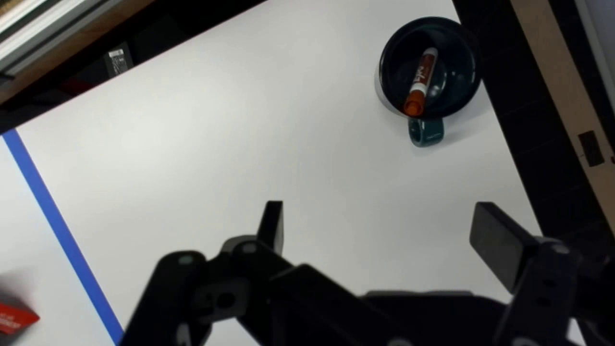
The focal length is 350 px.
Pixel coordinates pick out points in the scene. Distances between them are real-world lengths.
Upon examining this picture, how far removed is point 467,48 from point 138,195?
0.457 m

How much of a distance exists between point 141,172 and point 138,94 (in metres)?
0.107

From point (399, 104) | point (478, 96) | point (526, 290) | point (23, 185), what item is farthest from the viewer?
point (23, 185)

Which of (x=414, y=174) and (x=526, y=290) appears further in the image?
(x=414, y=174)

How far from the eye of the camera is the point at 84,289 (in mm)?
533

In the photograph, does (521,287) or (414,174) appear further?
(414,174)

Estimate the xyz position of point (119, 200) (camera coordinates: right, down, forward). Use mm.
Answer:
(-271, 37, 505)

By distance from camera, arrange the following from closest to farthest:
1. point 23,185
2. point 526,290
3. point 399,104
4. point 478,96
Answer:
point 526,290 < point 399,104 < point 478,96 < point 23,185

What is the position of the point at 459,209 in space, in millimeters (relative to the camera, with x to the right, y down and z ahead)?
(202, 47, 475)

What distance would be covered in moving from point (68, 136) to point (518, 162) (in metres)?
1.261

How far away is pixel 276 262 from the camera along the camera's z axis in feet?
0.353

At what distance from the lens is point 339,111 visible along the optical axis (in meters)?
0.465

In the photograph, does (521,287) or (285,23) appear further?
(285,23)

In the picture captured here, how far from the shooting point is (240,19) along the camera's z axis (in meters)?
0.454

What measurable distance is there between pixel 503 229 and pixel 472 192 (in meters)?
0.366

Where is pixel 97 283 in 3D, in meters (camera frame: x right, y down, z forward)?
(-0.317, 0.164, 0.528)

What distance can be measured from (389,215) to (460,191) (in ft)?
0.321

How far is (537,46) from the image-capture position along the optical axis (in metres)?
1.136

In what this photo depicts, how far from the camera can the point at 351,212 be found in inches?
19.15

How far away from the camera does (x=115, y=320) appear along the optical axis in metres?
0.537

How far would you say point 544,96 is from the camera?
1.157 m

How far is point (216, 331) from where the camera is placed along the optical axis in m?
0.523

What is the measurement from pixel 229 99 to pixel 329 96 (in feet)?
0.438
